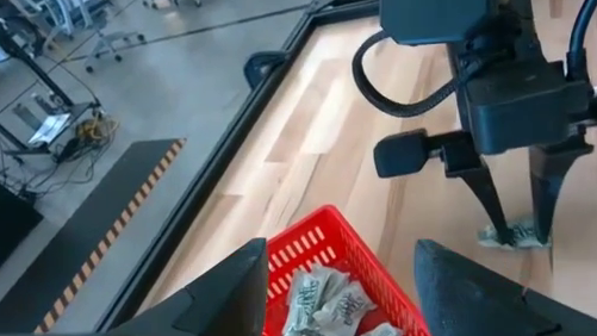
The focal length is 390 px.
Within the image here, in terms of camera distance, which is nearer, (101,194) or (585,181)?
(585,181)

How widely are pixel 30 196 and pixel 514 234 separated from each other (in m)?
2.94

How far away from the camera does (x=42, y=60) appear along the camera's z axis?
3547 mm

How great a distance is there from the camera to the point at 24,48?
3233 millimetres

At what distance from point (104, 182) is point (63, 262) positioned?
57.2 cm

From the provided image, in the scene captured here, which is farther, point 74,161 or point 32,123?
point 32,123

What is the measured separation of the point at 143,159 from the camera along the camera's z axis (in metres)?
2.41

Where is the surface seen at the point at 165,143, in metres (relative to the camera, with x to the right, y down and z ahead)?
(-0.835, -0.150, 2.443)

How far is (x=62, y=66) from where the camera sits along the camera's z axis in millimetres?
3635

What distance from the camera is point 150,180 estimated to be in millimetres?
2200

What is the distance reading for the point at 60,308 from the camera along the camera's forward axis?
5.744 ft

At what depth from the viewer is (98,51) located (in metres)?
3.99

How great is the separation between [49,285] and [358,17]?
1976 millimetres

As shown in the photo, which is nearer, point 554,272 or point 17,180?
point 554,272

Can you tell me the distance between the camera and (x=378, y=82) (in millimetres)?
508

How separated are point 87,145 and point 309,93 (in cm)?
277.5

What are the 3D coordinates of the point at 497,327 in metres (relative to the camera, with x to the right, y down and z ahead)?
(0.034, 0.027, 0.064)

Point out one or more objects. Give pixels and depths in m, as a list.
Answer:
- crumpled packets (328, 327): 0.263 m
